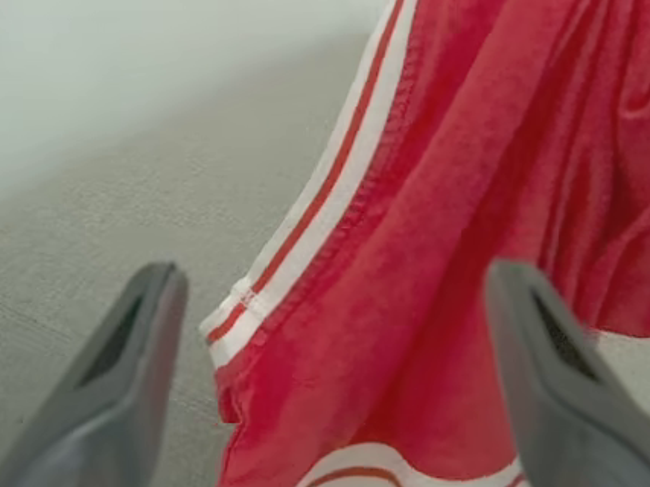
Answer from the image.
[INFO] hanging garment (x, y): (557, 145)
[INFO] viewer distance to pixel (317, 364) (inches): 9.7
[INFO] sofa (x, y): Not visible
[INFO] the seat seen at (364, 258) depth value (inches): Not in the image
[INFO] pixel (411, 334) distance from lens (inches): 9.7
